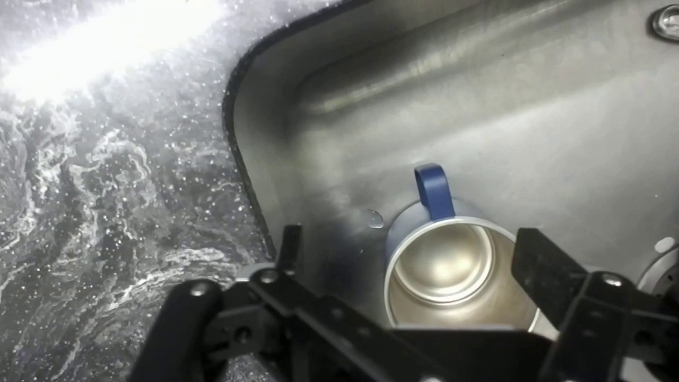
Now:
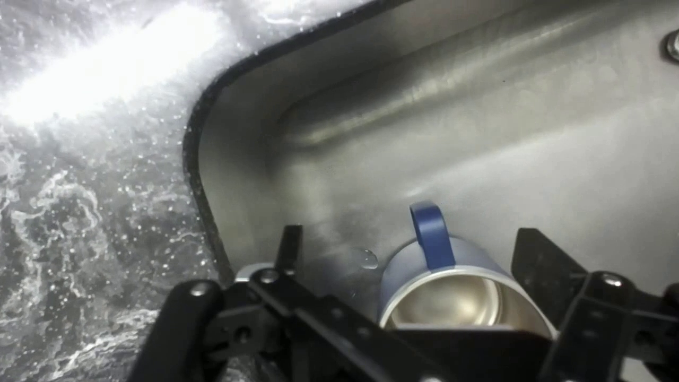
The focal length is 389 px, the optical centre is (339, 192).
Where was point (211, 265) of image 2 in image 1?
[248, 210]
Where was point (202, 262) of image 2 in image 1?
[240, 208]
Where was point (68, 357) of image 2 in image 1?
[122, 291]
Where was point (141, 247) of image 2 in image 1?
[186, 196]
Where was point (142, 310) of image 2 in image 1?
[188, 249]
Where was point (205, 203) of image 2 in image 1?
[240, 159]
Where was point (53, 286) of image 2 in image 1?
[108, 230]
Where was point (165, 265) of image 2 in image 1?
[207, 211]
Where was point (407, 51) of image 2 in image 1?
[414, 26]
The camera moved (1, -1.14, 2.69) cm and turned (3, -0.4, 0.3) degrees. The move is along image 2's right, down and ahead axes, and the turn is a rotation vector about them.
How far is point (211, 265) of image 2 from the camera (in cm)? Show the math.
Same point in image 1: (248, 210)
Lens distortion: small
Without the rotation = (248, 210) rotated by (-3, 0.4, -0.3) degrees = (251, 231)
Shift in x = 251 - 211 = 40 px
Pixels from centre = 251 - 339 = -88 px
Depth = (focal length × move right - pixels from centre × move ahead) / shift = (389 × 1 - (-88) × 2.69) / 40 = (389 - (-236.72)) / 40 = 625.72 / 40 = 15.6 cm
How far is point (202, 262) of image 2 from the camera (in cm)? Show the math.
Same point in image 1: (240, 208)
Lens distortion: small
Without the rotation = (240, 208) rotated by (-3, 0.4, -0.3) degrees = (243, 229)
Shift in x = 243 - 202 = 41 px
Pixels from centre = 243 - 339 = -96 px
Depth = (focal length × move right - pixels from centre × move ahead) / shift = (389 × 1 - (-96) × 2.69) / 41 = (389 - (-258.24)) / 41 = 647.24 / 41 = 15.8 cm
